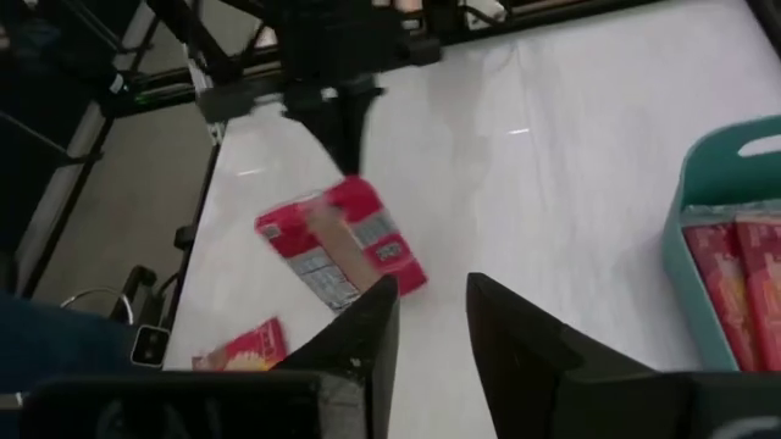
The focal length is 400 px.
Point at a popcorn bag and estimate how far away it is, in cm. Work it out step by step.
Location: (332, 233)
Edges: (299, 276), (391, 219)
Span in the image = sqrt((391 - 299)^2 + (276 - 219)^2) = 108 px
True span ≈ 9.8 cm
Depth = focal length * true span / span in the image = 400 * 9.8 / 108 = 36.3 cm
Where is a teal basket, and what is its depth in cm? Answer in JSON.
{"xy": [725, 178], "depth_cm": 32.5}
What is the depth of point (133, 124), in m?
2.253
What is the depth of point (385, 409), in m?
0.077
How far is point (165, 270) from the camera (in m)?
1.702
